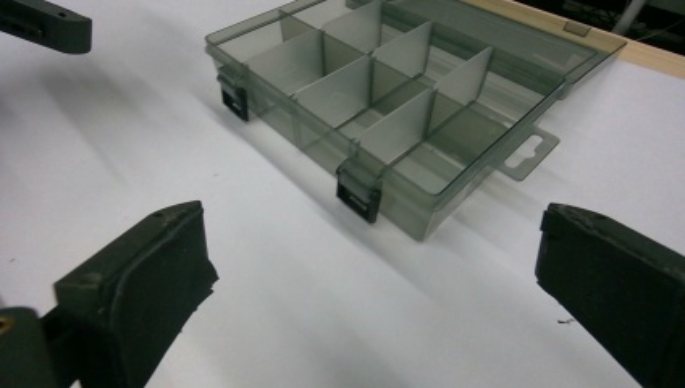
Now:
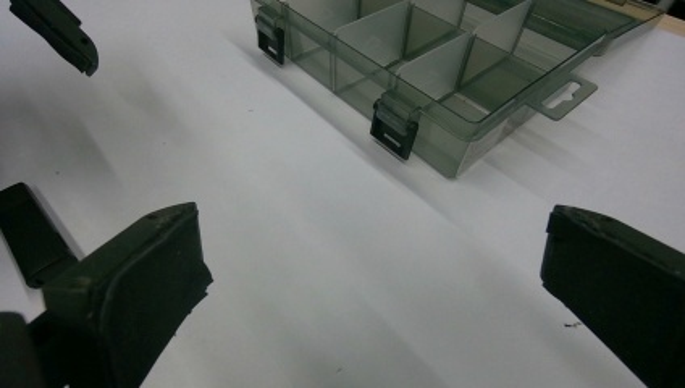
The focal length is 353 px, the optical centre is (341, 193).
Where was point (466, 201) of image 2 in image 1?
[435, 265]
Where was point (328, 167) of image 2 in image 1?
[295, 235]
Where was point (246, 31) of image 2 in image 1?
[210, 85]
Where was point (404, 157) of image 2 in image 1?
[371, 221]
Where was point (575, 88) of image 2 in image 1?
[538, 142]
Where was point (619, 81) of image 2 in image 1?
[585, 119]
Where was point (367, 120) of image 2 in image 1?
[333, 179]
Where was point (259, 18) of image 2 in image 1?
[220, 78]
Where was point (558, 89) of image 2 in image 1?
[520, 145]
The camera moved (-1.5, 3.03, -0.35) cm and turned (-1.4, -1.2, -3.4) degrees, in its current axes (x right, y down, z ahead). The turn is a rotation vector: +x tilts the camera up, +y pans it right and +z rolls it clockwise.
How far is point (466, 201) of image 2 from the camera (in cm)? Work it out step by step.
In image 1: (435, 265)
Lens distortion: small
Without the rotation = (435, 265) rotated by (1.4, 1.2, 3.4) degrees = (438, 262)
Parallax in y = 262 - 201 = 61 px
Pixels from centre = 262 - 193 = 69 px
Depth = (focal length · move down - pixels from centre · move ahead) / parallax = (353 · 3.03 - 69 · (-0.35)) / 61 = (1069.59 - (-24.15)) / 61 = 1093.74 / 61 = 17.9 cm
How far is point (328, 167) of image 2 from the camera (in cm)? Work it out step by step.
In image 1: (295, 235)
Lens distortion: small
Without the rotation = (295, 235) rotated by (1.4, 1.2, 3.4) degrees = (300, 224)
Parallax in y = 224 - 167 = 57 px
Pixels from centre = 224 - 193 = 31 px
Depth = (focal length · move down - pixels from centre · move ahead) / parallax = (353 · 3.03 - 31 · (-0.35)) / 57 = (1069.59 - (-10.85)) / 57 = 1080.44 / 57 = 19.0 cm
